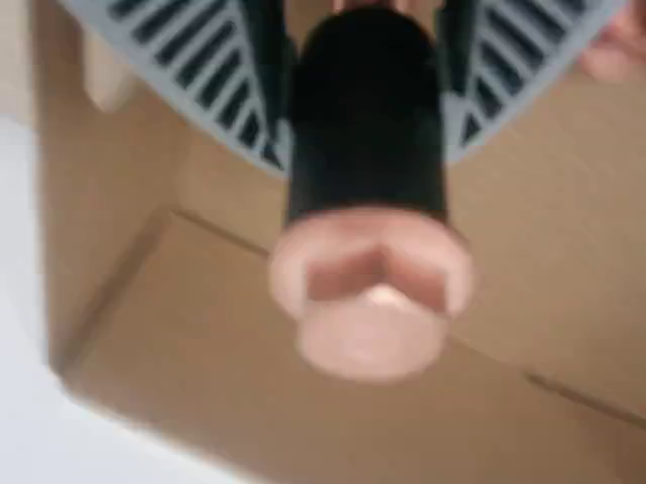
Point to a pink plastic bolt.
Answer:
(370, 292)

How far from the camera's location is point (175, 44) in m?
0.097

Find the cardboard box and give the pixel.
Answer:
(142, 344)

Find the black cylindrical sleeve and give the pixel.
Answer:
(365, 101)

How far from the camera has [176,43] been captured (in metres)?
0.097

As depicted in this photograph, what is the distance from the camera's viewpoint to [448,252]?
9.2 cm
